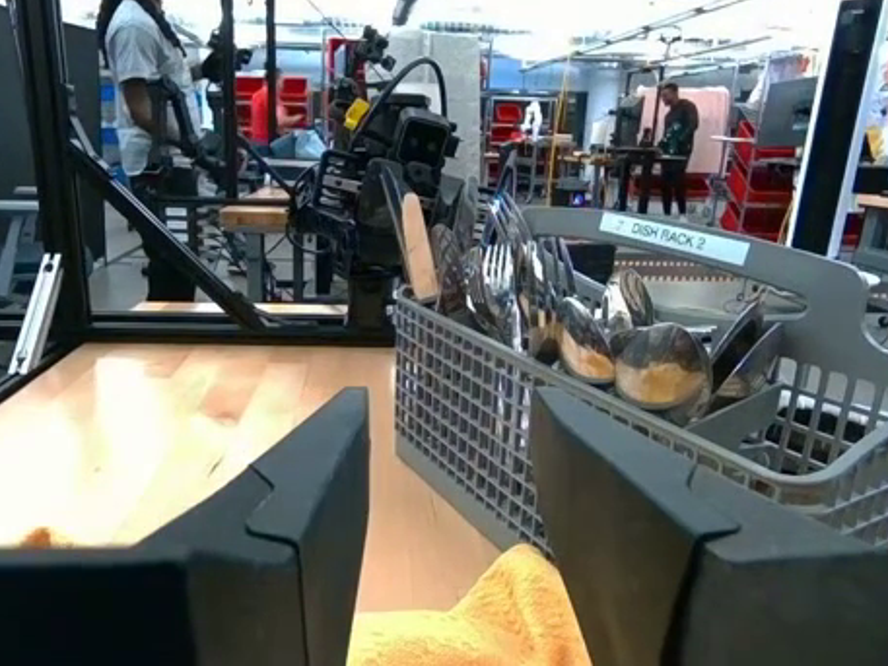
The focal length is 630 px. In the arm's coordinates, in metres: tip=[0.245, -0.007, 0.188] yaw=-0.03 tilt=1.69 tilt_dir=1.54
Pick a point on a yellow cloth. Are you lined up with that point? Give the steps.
Yellow cloth: at (512, 626)
Spot straight below the gripper: below the image
Gap right in the image ≈ 0.061 m
Gap up in the image ≈ 0.167 m
Image right, in the arm's axes = (cos(yaw), sin(yaw)) = (cos(-0.03), sin(-0.03)) = (1.000, -0.030)
Image up, in the arm's axes = (-sin(yaw), cos(yaw)) = (0.030, 1.000)
Move = gap right × image right + gap up × image up = 0.061 × (1.000, -0.030) + 0.167 × (0.030, 1.000) = (0.066, 0.165) m
New position = tip + move = (0.245, -0.007) + (0.066, 0.165) = (0.311, 0.158) m
Distance to move = √(0.066² + 0.165²) = 0.178 m
Lined up (within 0.02 m)? 0.178 ≥ 0.02, so no
